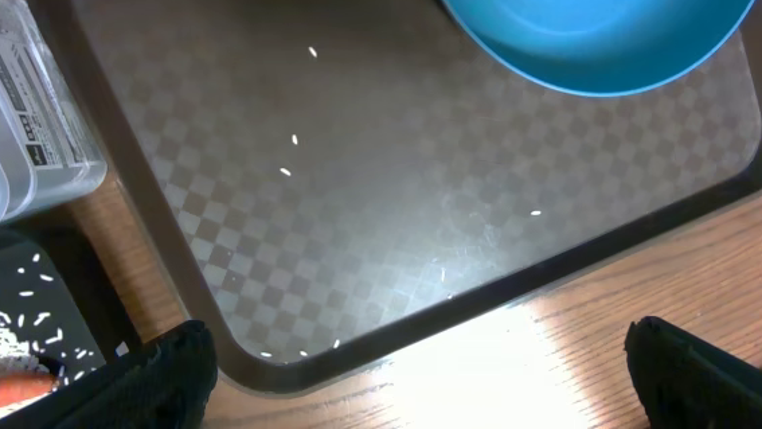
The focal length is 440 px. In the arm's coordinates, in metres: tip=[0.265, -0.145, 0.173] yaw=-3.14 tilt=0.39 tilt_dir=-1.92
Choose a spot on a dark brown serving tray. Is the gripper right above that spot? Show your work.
Dark brown serving tray: pixel (371, 187)
Where the gripper would land: (376, 216)
Offset right in the image ≈ -0.003 m
Offset up in the image ≈ 0.018 m
Image right, in the arm's axes = (cos(yaw), sin(yaw)) = (cos(-3.14), sin(-3.14)) = (-1.000, -0.002)
Image up, in the arm's axes = (-sin(yaw), cos(yaw)) = (0.002, -1.000)
Move = offset right × image right + offset up × image up = -0.003 × (-1.000, -0.002) + 0.018 × (0.002, -1.000) = (0.003, -0.018) m
New position = tip + move = (0.265, -0.145) + (0.003, -0.018) = (0.268, -0.163) m
Length of the move = √(0.003² + (-0.018)²) = 0.018 m
Lined up (within 0.02 m)? 0.018 < 0.02, so yes
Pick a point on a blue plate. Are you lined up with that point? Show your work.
Blue plate: pixel (598, 18)
Where the gripper would land: (376, 216)
Offset right in the image ≈ 0.140 m
Offset up in the image ≈ 0.127 m
Image right, in the arm's axes = (cos(yaw), sin(yaw)) = (cos(-3.14), sin(-3.14)) = (-1.000, -0.002)
Image up, in the arm's axes = (-sin(yaw), cos(yaw)) = (0.002, -1.000)
Move = offset right × image right + offset up × image up = 0.140 × (-1.000, -0.002) + 0.127 × (0.002, -1.000) = (-0.140, -0.127) m
New position = tip + move = (0.265, -0.145) + (-0.140, -0.127) = (0.125, -0.272) m
Length of the move = √((-0.140)² + (-0.127)²) = 0.189 m
Lined up (within 0.02 m)? 0.189 ≥ 0.02, so no
